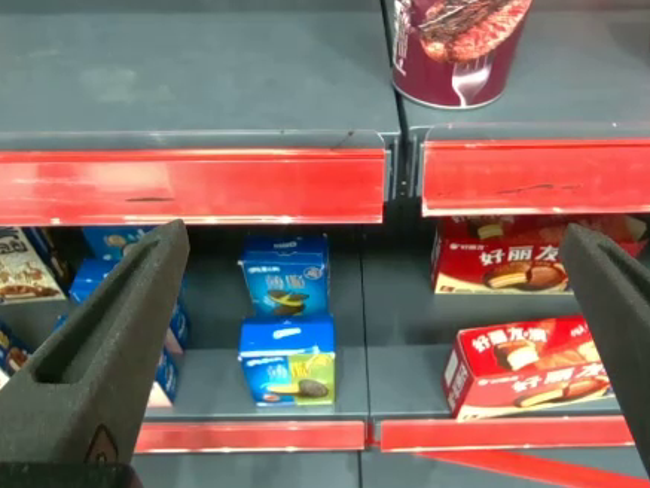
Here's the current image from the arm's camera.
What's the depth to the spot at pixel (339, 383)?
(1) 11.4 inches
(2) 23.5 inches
(2)
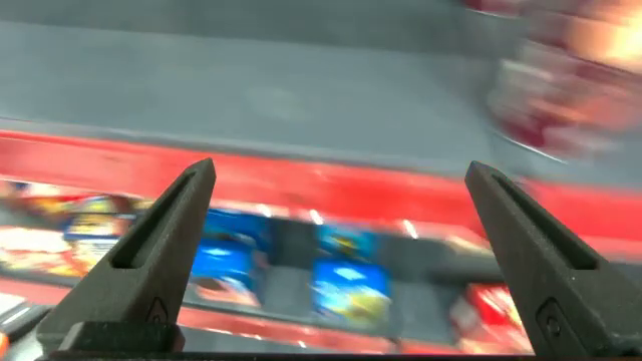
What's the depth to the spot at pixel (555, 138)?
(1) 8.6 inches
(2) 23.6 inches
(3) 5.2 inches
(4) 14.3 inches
(1)
